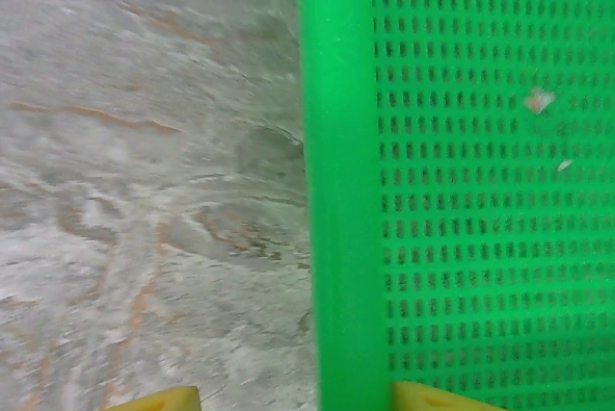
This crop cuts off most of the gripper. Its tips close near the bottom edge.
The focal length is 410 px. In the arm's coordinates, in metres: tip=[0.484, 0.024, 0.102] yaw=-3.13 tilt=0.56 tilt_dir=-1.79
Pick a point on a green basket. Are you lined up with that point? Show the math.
Green basket: pixel (347, 260)
Spot straight below the gripper: (266, 352)
Error right in the image ≈ 0.011 m
Error up in the image ≈ 0.032 m
Image right, in the arm's axes = (cos(yaw), sin(yaw)) = (cos(-3.13), sin(-3.13)) = (-1.000, -0.012)
Image up, in the arm's axes = (-sin(yaw), cos(yaw)) = (0.012, -1.000)
Move = error right × image right + error up × image up = 0.011 × (-1.000, -0.012) + 0.032 × (0.012, -1.000) = (-0.011, -0.032) m
Goal = tip + move = (0.484, 0.024) + (-0.011, -0.032) = (0.473, -0.008) m
Distance to move = √((-0.011)² + (-0.032)²) = 0.034 m
Lined up (within 0.02 m)? 0.034 ≥ 0.02, so no
